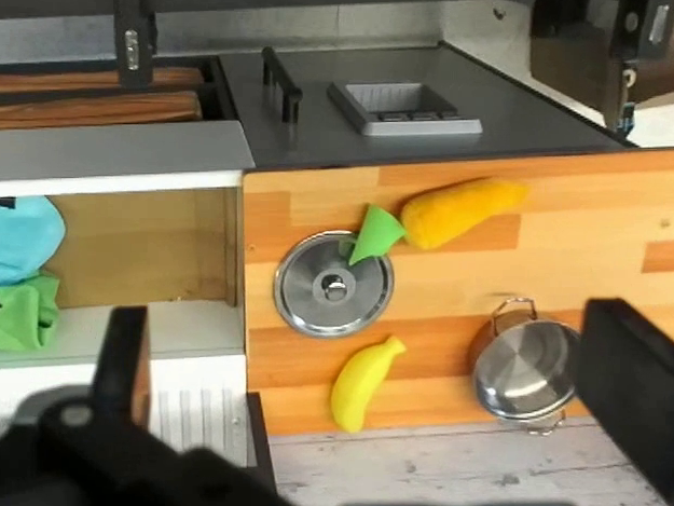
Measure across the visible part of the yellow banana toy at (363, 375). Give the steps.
Actual size ≈ 9.0 cm
Edges: (336, 426), (384, 340)
Apparent size = √((384 - 336)² + (426 - 340)²) = 98 px
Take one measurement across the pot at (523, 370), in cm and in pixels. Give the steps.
Actual size ≈ 10.2 cm
Edges: (497, 416), (552, 320)
Apparent size = √((552 - 497)² + (416 - 320)²) = 111 px
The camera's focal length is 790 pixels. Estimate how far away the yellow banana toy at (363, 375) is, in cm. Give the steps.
Depth = focal length · actual size / apparent size = 790 · 9.0 / 98 = 72.6 cm
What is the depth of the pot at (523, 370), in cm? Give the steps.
Depth = focal length · actual size / apparent size = 790 · 10.2 / 111 = 72.6 cm
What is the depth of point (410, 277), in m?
0.656
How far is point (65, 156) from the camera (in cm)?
73.2
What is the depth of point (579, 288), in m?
0.664
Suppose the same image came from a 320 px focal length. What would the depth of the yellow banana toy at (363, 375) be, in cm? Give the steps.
Depth = focal length · actual size / apparent size = 320 · 9.0 / 98 = 29.4 cm
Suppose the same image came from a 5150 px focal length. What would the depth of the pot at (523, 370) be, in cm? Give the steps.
Depth = focal length · actual size / apparent size = 5150 · 10.2 / 111 = 473.2 cm
